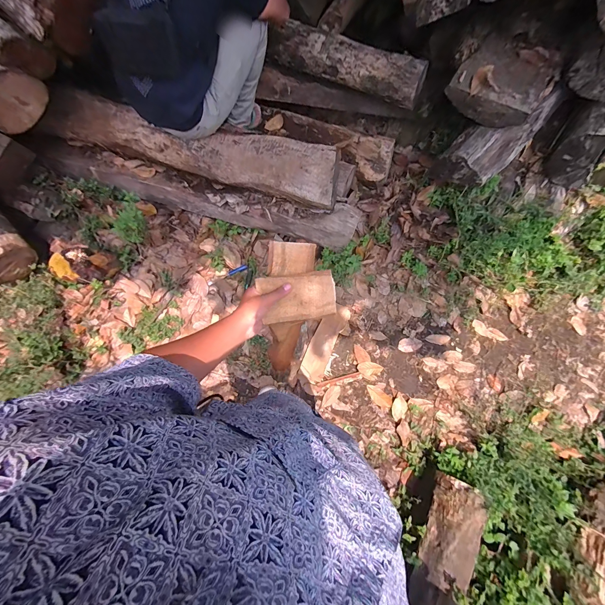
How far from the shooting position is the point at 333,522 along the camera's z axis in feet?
0.82

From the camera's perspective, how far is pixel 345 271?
1452 millimetres

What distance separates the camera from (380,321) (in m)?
1.50

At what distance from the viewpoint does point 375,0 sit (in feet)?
5.18

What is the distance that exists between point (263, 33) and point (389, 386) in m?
1.59

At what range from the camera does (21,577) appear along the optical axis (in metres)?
0.12

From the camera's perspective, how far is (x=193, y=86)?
1.08 meters

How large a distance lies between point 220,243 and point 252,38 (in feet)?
2.83

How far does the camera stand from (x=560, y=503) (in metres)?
1.10

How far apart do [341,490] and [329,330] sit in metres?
1.15

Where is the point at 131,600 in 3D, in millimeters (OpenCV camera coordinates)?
(-76, 133, 130)

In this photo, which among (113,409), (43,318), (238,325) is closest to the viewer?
(113,409)

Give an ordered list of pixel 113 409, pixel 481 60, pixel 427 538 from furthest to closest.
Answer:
pixel 481 60
pixel 427 538
pixel 113 409

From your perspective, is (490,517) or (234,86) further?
(234,86)

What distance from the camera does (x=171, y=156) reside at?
1.37m

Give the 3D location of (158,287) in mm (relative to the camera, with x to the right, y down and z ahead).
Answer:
(-759, -80, 1537)

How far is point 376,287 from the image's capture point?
5.045 ft

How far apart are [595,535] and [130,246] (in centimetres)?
230.6

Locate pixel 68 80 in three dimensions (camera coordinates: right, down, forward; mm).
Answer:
(-978, -927, 1218)

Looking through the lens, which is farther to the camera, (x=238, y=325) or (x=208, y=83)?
(x=208, y=83)

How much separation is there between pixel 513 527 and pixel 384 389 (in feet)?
2.18

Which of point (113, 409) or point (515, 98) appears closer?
point (113, 409)

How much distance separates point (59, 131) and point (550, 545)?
2627 millimetres
